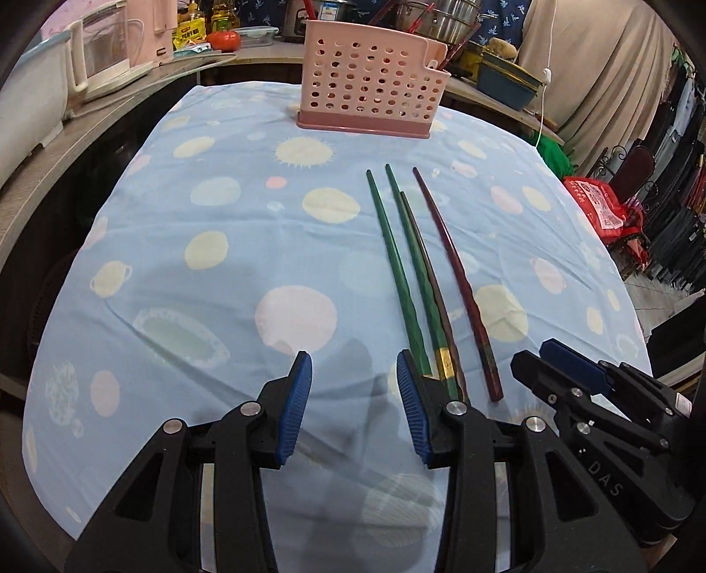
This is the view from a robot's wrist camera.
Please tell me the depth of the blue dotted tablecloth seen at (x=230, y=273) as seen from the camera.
16.9 cm
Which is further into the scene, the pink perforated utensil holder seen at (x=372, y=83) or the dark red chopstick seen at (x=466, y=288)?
the pink perforated utensil holder
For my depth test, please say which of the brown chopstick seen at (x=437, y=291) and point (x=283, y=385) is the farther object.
the brown chopstick seen at (x=437, y=291)
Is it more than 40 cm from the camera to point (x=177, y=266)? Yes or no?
no
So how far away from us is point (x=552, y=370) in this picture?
11.2 cm
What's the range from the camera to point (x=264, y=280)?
17.1 cm
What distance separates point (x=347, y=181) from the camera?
24.3 cm
